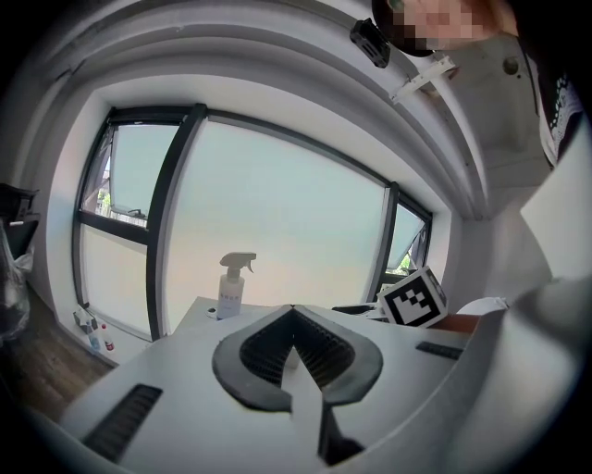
[request] which one is more distant the spot at pixel (250, 152) or the spot at pixel (348, 111)
Reply in plain English.
[reply] The spot at pixel (250, 152), I'd say.
[request] Has the spot at pixel (363, 203) got more than 200 cm of space between it and the camera?
[reply] Nope
[request] Give me the range from the camera to the spot at pixel (246, 302). Reply in plain English.
[reply] Close to 85.9 cm.
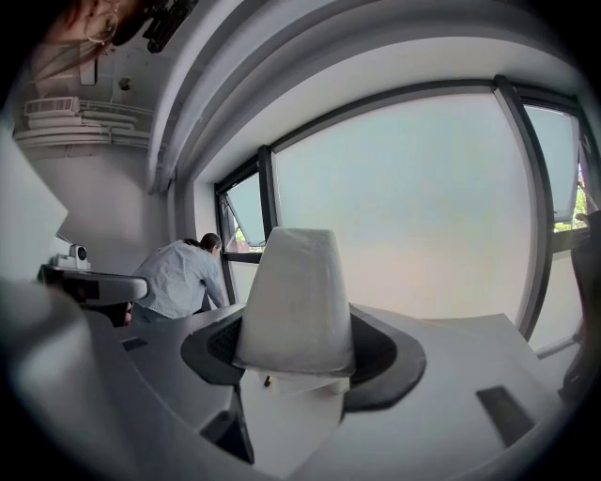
[request] which one is more distant the spot at pixel (377, 236) or the spot at pixel (235, 263)
Reply in plain English.
[reply] The spot at pixel (235, 263), I'd say.
[request] Has the spot at pixel (246, 198) got more than 300 cm of space between it and the camera?
[reply] Nope
[request] Give me the range from the camera to the spot at pixel (384, 201). Reply in plain English.
[reply] Close to 64.7 cm.
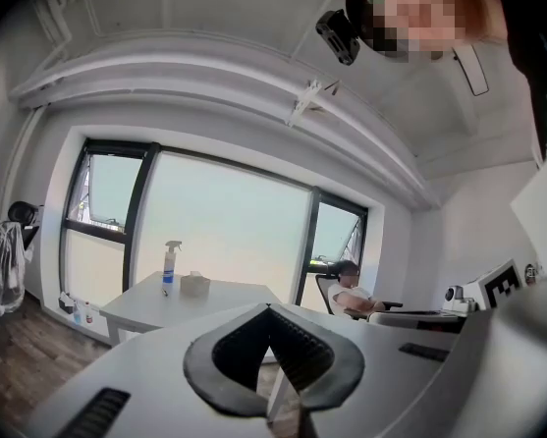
[request] which one is more distant the spot at pixel (177, 224) or the spot at pixel (405, 178)
Reply in plain English.
[reply] The spot at pixel (405, 178), I'd say.
[request] Has the spot at pixel (282, 95) got more than 50 cm of space between it and the camera?
[reply] Yep
[request] Give me the range from the camera to the spot at pixel (347, 102). Reply in plain English.
[reply] Close to 79.2 cm.
